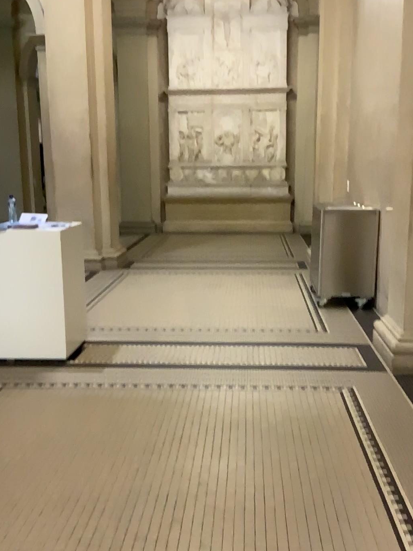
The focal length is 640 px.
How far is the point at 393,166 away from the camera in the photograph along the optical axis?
463cm

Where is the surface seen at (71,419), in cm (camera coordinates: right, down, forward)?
(-78, 84, 374)

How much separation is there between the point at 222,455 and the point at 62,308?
1.99 metres

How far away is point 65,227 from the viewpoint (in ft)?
15.7

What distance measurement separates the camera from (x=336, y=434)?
3.52 meters

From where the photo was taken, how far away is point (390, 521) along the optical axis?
2645 millimetres

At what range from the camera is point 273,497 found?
285 cm

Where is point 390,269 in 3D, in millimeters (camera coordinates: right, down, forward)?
(1366, -46, 4741)

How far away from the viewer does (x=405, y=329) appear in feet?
15.2

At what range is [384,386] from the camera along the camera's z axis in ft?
14.1

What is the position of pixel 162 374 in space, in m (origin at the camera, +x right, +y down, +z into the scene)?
(-0.32, 0.71, 4.60)

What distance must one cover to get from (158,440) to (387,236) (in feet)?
7.77

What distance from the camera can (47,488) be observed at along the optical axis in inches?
116

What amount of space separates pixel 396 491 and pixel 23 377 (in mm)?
2712

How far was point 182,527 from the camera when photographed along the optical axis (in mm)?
2630
